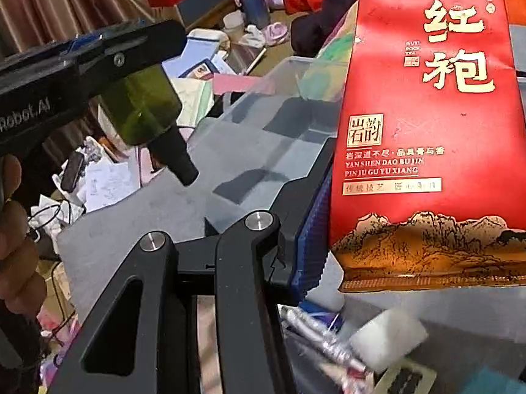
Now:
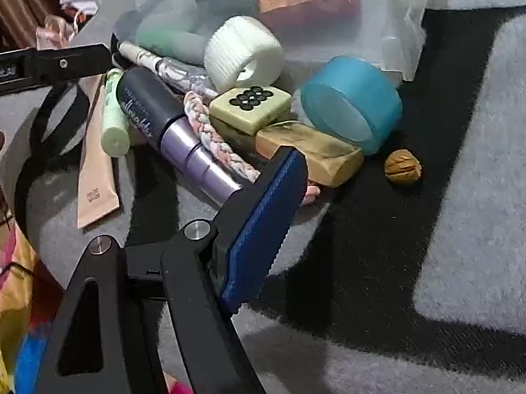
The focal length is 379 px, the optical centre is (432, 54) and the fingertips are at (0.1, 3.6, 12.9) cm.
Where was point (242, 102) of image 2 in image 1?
[398, 392]
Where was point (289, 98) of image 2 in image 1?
[436, 378]
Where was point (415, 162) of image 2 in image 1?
out of view
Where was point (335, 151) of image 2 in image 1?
out of view
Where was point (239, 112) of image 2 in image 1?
out of view
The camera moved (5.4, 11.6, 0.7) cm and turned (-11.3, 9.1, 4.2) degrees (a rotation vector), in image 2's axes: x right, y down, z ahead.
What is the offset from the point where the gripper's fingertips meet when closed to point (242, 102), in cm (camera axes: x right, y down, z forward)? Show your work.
Match in image 1: (398, 392)
Lens distortion: too large to triangulate
Estimated depth ≈ 14.8 cm
Right of the camera ≈ -8.2 cm
Down from the camera ≈ 2.1 cm
Offset = (right, down, depth) − fingertips = (-8.2, 2.1, 14.8) − (0.1, 3.6, 12.9) = (-8.3, -1.5, 1.9) cm
Between the fingers? no
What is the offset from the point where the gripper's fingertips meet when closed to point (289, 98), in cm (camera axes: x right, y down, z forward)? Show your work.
Match in image 1: (436, 378)
Lens distortion: too large to triangulate
Estimated depth ≈ 16.4 cm
Right of the camera ≈ -6.5 cm
Down from the camera ≈ 2.0 cm
Offset = (right, down, depth) − fingertips = (-6.5, 2.0, 16.4) − (0.1, 3.6, 12.9) = (-6.6, -1.6, 3.5) cm
Between the fingers? no
